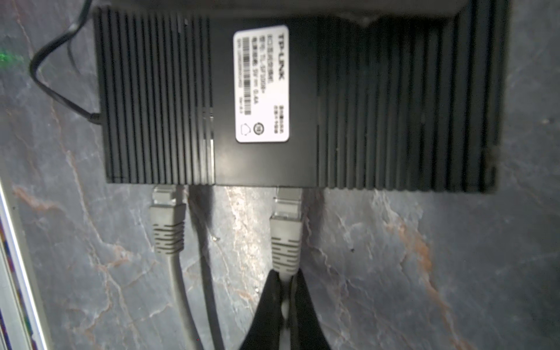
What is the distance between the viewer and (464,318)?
0.279 feet

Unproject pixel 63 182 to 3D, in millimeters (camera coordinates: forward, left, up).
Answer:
(127, 142, -9)

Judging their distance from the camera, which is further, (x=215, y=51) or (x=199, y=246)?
(x=199, y=246)

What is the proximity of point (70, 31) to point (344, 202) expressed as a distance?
17.9 centimetres

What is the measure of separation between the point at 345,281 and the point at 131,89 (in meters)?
0.126

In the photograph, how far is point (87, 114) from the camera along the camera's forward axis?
0.116 metres

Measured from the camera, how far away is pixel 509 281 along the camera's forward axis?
8.1 cm

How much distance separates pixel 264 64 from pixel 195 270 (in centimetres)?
10.7

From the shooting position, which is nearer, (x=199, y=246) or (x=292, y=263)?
(x=292, y=263)

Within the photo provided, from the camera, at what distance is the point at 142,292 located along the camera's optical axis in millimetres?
120

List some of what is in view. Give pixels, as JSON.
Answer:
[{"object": "grey plug", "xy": [286, 230]}, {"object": "black ribbed switch", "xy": [363, 100]}]

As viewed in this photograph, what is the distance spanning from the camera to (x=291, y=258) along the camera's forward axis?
8.1 centimetres

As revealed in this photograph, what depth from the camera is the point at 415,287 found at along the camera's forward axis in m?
0.088

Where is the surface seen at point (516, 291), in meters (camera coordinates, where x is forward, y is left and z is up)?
(0.081, -0.096, -0.048)

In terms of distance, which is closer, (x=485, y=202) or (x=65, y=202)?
(x=485, y=202)

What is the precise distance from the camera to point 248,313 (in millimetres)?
106

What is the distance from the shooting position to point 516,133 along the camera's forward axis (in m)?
0.076

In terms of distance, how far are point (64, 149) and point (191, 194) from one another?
0.093 meters
